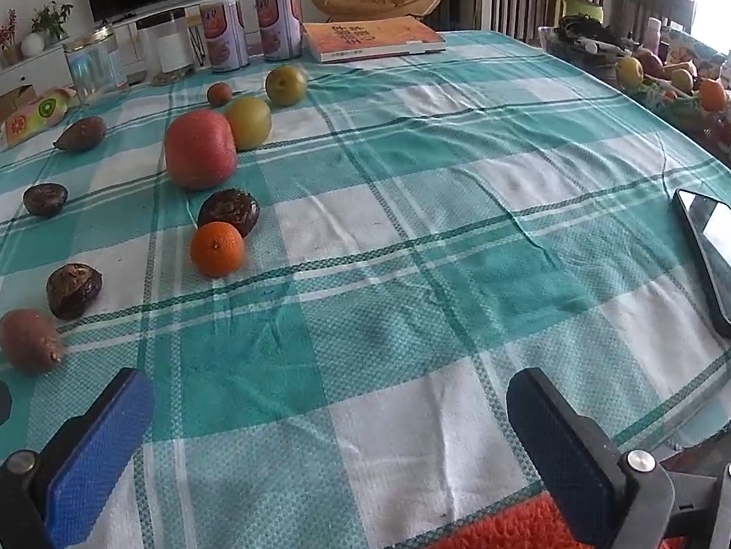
1. Would the large red-orange fruit at pixel (199, 146) have to move rightward in the picture to reach its centre?
yes
2. Seen from in front of a backlit sign showing this photo, does the large red-orange fruit at pixel (199, 146) appear to the left or right of the orange book?
left
3. Should a person facing the camera turn left to look at the small orange at pixel (218, 250)?
no
4. When rendering a z-buffer whose values increase with distance from the camera, which has the smaller value, the orange book or the large red-orange fruit at pixel (199, 146)?
the large red-orange fruit
5. The small orange at pixel (218, 250) would end up on which side, right or left, if the picture were turned through 360°?
left
6. After mirroring the image left-to-right, which would appear higher, the orange book or the large red-orange fruit at pixel (199, 146)?
the orange book
